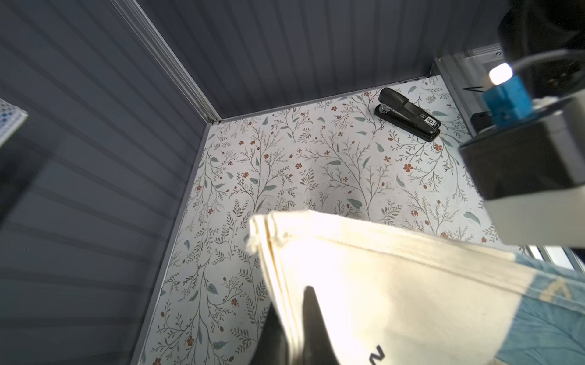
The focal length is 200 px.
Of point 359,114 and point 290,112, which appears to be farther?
point 290,112

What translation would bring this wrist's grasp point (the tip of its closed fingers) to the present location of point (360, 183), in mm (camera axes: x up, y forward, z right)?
(46, 365, 152)

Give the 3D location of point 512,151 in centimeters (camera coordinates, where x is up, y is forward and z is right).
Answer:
(1.2, 8.6, 9.2)

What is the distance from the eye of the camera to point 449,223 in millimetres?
375

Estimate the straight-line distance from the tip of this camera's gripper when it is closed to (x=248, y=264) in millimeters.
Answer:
379

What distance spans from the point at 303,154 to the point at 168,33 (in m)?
0.470

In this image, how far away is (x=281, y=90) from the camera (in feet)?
2.205

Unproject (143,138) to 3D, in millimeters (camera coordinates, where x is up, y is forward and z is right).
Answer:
(101, 511, -373)

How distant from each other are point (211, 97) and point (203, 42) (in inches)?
6.94

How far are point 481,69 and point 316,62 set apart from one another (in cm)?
41.8

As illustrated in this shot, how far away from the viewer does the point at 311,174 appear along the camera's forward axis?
507 millimetres

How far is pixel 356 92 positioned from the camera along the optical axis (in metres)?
0.599

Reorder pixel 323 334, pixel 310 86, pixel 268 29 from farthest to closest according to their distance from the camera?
pixel 310 86 → pixel 268 29 → pixel 323 334

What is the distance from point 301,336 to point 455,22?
0.710 m

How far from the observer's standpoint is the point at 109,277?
1.355ft

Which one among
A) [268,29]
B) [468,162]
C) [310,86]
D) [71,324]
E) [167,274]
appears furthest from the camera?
[310,86]

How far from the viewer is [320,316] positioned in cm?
7.5

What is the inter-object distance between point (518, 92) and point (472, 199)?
38.4cm

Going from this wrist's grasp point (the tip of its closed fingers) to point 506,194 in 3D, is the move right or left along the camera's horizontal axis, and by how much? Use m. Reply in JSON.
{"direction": "right", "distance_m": 0.095}

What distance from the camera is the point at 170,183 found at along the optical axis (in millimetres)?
580

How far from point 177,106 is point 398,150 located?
63.6cm

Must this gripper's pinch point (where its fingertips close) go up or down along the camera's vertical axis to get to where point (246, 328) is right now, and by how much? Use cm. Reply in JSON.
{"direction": "down", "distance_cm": 20.8}

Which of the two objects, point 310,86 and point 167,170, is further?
point 310,86

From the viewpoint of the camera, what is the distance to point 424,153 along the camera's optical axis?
452mm

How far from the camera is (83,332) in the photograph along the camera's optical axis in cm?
36.6

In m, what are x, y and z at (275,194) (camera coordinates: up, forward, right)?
(-0.029, 0.509, -0.041)

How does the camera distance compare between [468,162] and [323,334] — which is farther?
[468,162]
